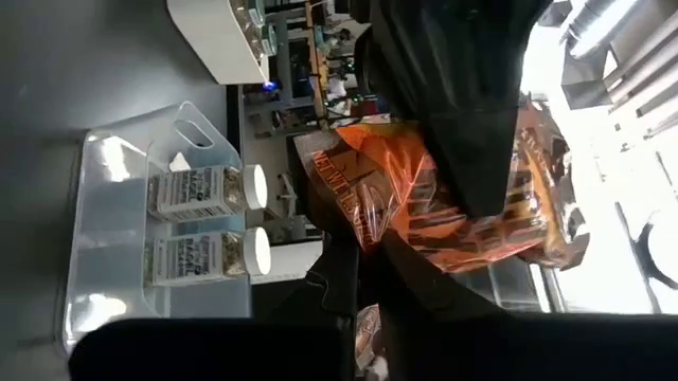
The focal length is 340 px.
(1) Range to pixel (667, 261)? Answer in m.
Solution: 2.90m.
(2) Estimate the real-world distance between pixel (72, 109) and pixel (670, 134). Answer in m.
Solution: 3.98m.
(3) Is pixel (469, 93) set back farther from the camera than pixel (670, 134)? True or false?
Solution: False.
(4) How far is pixel (469, 93) away from pixel (286, 59)? Answer in m.
Solution: 3.39m.
(5) Camera-to-pixel (286, 59) range? Answer in m.
Solution: 3.24m.
(6) What is the direct line distance between pixel (128, 275) and pixel (334, 91)? Answer in m.
Solution: 3.30m.
(7) What distance is pixel (334, 91) from the camera at? Answer in m.
Solution: 3.41m.
(8) Is pixel (72, 109) in excess of 0.2m from the lens? True or false?
Solution: True.
